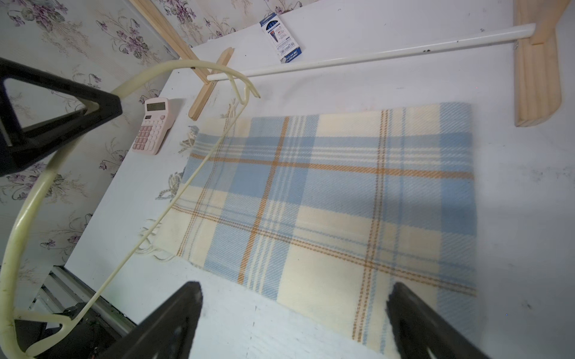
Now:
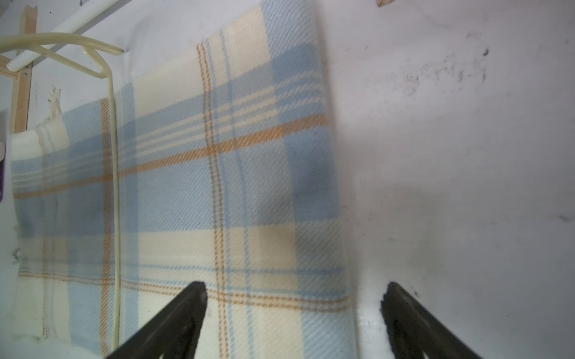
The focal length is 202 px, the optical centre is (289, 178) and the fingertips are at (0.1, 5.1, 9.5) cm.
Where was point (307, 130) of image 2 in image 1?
[462, 179]
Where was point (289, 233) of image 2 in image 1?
[435, 237]
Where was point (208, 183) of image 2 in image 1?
[373, 189]
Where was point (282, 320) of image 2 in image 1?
[421, 291]
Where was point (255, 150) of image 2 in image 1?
[417, 180]
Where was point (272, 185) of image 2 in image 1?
[426, 204]
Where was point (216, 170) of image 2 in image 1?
[381, 184]
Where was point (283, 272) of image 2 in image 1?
[427, 260]
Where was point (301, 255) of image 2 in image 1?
[444, 252]
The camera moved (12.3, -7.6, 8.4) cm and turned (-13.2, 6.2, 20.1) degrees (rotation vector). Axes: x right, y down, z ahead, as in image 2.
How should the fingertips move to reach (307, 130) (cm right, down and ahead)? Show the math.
Same point in image 1: (462, 179)
Lens distortion: small
Corrected for the turn = (462, 179) rotated by (13.2, -6.2, -20.1) degrees = (418, 79)
Parallax in x = 418 - 307 = 111 px
Pixels from centre = 418 - 289 = 129 px
Depth = (focal length · move right - pixels from centre · move ahead) / parallax = (202 · 12.3 - 129 · 8.4) / 111 = (2484.6 - 1083.6) / 111 = 1401 / 111 = 12.6 cm
Right of the camera ≈ 1.2 cm
Down from the camera ≈ -2.8 cm
From the fingertips = (right, down, depth) - fingertips = (1.2, -2.8, 12.6) - (0.1, 5.1, 9.5) = (1.1, -7.9, 3.1) cm
Between the fingers? no
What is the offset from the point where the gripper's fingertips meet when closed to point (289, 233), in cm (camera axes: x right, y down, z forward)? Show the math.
Same point in image 1: (435, 237)
Lens distortion: small
Corrected for the turn = (435, 237) rotated by (13.2, -6.2, -20.1) degrees = (405, 142)
Parallax in x = 405 - 289 = 116 px
Pixels from centre = 405 - 289 = 116 px
Depth = (focal length · move right - pixels from centre · move ahead) / parallax = (202 · 12.3 - 116 · 8.4) / 116 = (2484.6 - 974.4) / 116 = 1510.2 / 116 = 13.0 cm
Right of the camera ≈ 0.0 cm
Down from the camera ≈ 3.3 cm
From the fingertips = (right, down, depth) - fingertips = (0.0, 3.3, 13.0) - (0.1, 5.1, 9.5) = (-0.1, -1.8, 3.5) cm
Between the fingers? no
